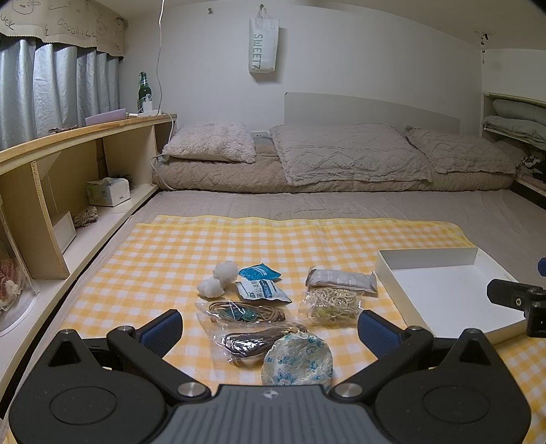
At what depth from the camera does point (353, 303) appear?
0.41m

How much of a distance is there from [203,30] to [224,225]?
109.2 centimetres

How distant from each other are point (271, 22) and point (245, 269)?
1.18 meters

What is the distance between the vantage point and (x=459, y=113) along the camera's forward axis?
132.3 centimetres

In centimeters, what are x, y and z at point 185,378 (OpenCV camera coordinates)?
(-2.4, 4.2, 6.1)

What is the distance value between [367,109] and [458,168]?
58.0cm

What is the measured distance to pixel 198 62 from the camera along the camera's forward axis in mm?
1153

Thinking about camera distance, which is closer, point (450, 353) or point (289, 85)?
point (450, 353)

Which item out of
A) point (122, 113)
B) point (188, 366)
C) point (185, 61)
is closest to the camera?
point (188, 366)

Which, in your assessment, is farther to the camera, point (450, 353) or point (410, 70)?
point (410, 70)

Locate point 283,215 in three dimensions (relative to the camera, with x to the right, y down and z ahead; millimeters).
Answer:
(32, -20, 826)

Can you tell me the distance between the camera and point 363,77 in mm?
1243

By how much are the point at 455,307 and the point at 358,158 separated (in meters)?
0.80

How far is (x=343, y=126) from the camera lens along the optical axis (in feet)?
4.14

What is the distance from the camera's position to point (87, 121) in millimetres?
641

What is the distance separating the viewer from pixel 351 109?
4.301ft

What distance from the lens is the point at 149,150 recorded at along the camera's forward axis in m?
0.97
